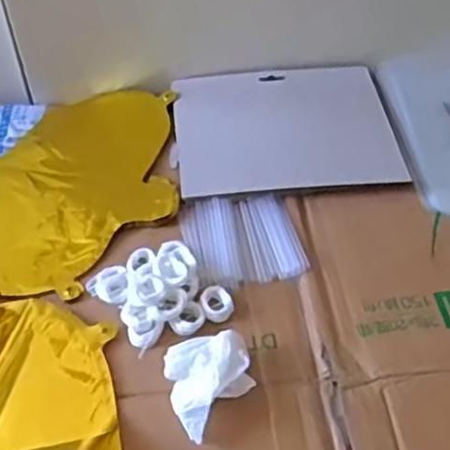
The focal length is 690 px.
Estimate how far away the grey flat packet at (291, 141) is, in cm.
61.9
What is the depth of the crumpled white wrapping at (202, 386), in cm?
44.4
